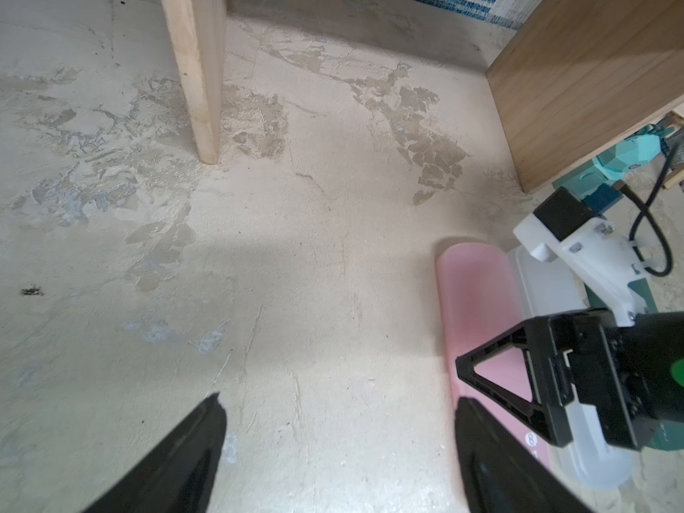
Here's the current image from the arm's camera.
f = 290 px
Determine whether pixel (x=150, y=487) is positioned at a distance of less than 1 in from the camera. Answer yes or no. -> No
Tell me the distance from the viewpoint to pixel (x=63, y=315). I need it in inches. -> 8 in
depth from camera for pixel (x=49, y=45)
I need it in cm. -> 26 cm
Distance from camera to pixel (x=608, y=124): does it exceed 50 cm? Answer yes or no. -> No
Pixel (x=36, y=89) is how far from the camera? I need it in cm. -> 24 cm
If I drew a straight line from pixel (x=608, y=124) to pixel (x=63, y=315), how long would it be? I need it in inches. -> 20 in
